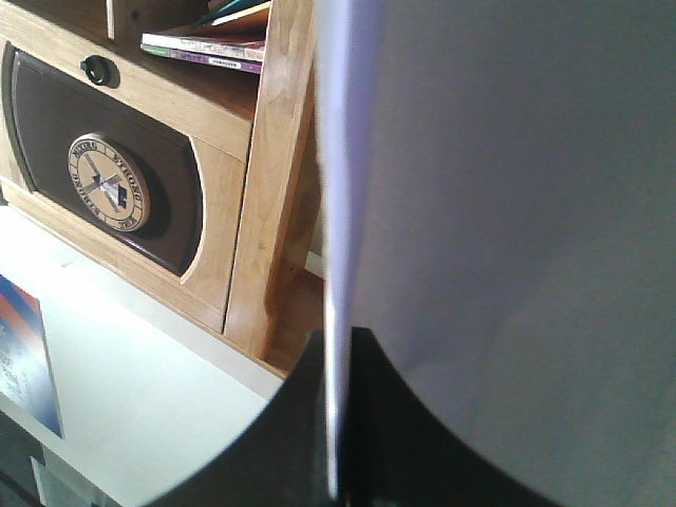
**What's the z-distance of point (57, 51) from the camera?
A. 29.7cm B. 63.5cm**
B

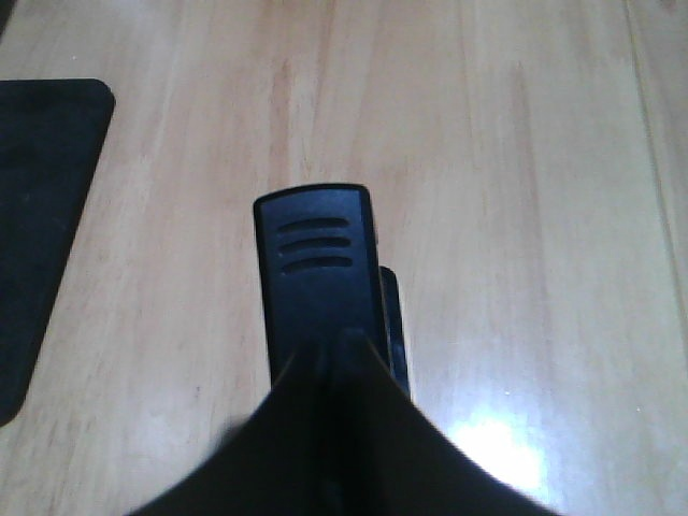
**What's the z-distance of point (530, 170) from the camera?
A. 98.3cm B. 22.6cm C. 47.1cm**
B

